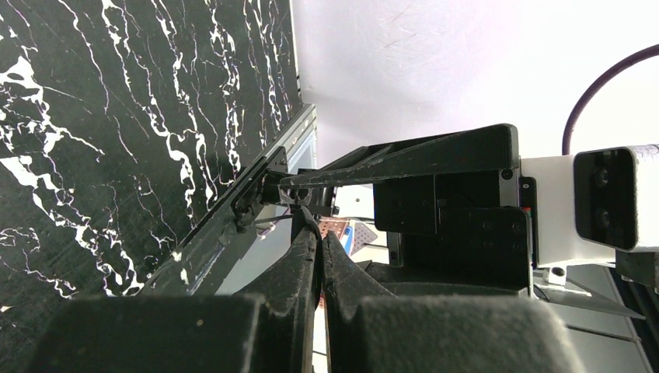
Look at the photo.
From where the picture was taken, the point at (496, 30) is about 0.600m away.
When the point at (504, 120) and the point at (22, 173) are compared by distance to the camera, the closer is the point at (22, 173).
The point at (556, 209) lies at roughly 0.177m from the camera.
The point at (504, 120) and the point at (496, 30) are 0.180m apart.
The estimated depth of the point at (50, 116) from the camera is 0.261m.
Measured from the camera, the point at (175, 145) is 0.397m away.
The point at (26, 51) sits 0.239m from the camera.
